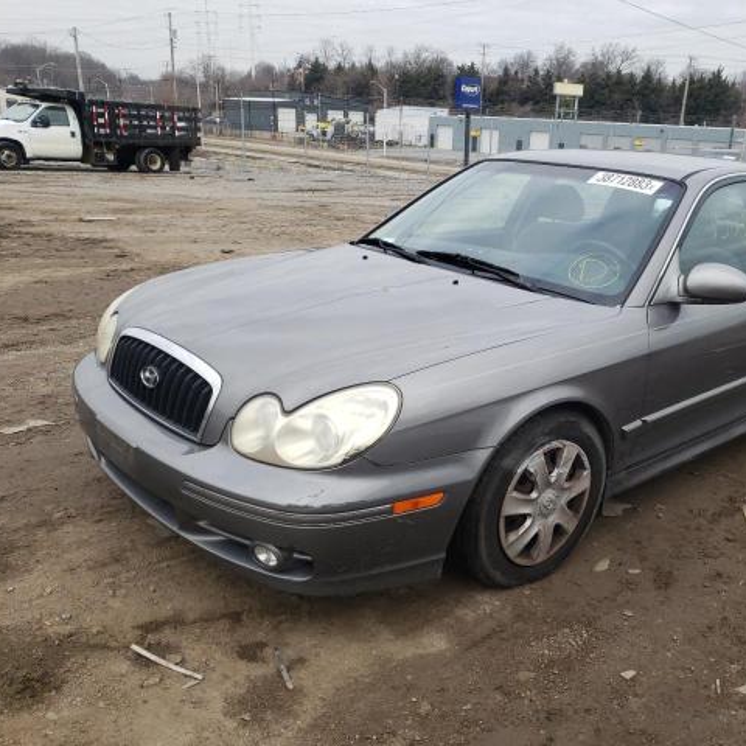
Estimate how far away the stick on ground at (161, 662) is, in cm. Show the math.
Edges: (129, 646), (202, 680)
Actual size ~ 26.1 cm
Apparent size = sqrt((202 - 129)**2 + (680 - 646)**2) = 81 px
Focal length ~ 800 px
Distance from the camera = focal length * actual size / apparent size = 800 * 26.1 / 81 = 257.8 cm
